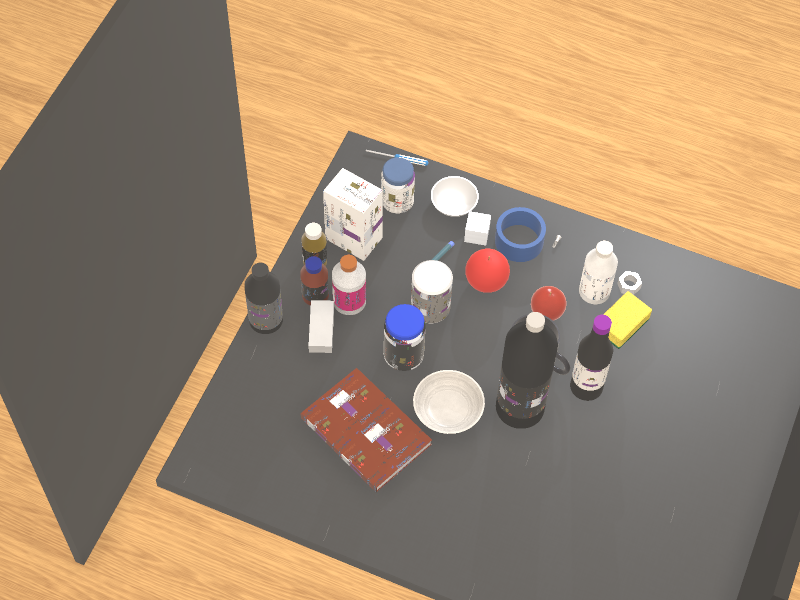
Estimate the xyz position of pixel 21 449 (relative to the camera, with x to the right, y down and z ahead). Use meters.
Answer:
(-0.837, 0.331, 3.430)

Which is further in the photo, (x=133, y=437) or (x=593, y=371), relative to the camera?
(x=133, y=437)

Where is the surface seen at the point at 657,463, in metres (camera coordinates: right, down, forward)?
(0.453, 0.288, 2.728)

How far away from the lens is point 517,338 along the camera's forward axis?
255.1 cm

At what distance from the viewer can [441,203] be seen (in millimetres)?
3000

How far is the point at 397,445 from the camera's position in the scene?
107.01 inches

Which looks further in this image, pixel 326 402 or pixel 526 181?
pixel 526 181

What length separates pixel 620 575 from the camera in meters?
2.62

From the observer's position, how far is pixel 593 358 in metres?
2.66

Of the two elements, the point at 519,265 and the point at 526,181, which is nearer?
the point at 519,265

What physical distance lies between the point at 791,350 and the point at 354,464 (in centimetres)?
83.5

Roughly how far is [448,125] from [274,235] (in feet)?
1.77

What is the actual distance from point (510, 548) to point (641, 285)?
59.1cm

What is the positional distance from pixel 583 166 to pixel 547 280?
3.249ft

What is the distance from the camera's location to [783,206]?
3795 mm

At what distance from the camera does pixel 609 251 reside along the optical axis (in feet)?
9.11

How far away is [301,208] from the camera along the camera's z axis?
3.77m
